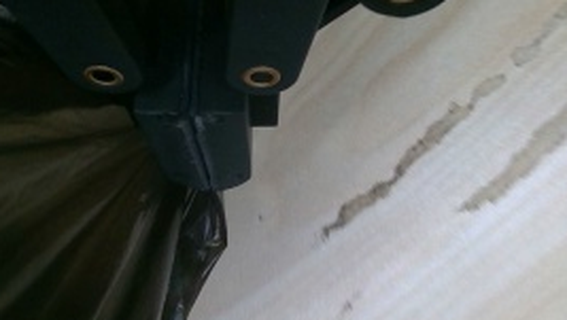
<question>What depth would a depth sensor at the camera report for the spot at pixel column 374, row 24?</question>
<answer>approx. 13.0 centimetres</answer>
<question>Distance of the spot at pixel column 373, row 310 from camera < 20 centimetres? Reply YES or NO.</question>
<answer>YES</answer>
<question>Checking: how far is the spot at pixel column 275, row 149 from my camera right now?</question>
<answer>approx. 13.4 centimetres</answer>
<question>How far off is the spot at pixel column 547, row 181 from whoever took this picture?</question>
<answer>approx. 13.8 centimetres</answer>
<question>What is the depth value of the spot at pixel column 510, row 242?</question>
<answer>approx. 14.1 centimetres</answer>
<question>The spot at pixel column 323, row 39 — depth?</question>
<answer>approx. 13.0 centimetres</answer>
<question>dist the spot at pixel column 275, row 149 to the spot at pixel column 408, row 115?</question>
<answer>approx. 3.9 centimetres</answer>
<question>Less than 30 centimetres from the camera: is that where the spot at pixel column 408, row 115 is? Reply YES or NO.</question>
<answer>YES</answer>
